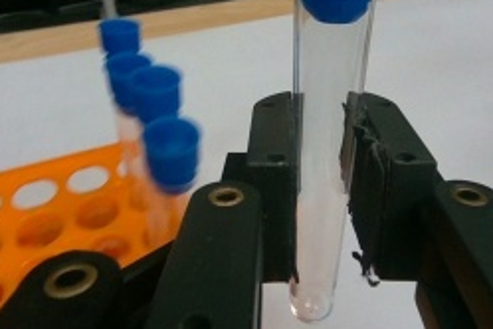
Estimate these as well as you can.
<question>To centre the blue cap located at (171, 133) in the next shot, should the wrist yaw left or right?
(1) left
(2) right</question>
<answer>(1)</answer>
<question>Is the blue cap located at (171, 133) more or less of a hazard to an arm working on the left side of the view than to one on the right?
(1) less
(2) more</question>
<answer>(2)</answer>
